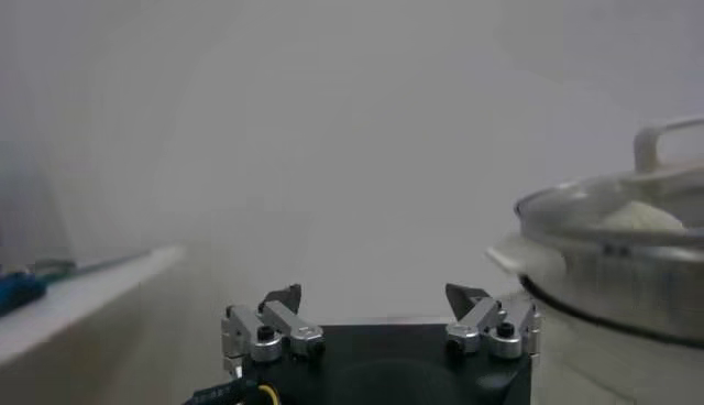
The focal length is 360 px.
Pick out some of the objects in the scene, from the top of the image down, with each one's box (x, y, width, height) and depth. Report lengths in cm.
1. steamer pot with lid: [487, 118, 217, 230]; 22.6 cm
2. blue object: [0, 273, 46, 43]; 34.6 cm

